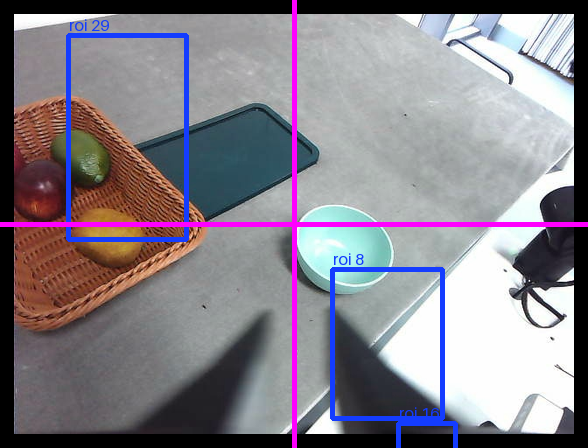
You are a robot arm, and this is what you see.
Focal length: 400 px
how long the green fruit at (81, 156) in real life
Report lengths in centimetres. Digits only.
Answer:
7.4
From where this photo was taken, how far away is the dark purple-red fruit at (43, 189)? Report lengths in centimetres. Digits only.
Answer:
42.2
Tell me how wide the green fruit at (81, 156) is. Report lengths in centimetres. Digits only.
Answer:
5.0
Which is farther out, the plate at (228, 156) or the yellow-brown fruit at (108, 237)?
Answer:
plate
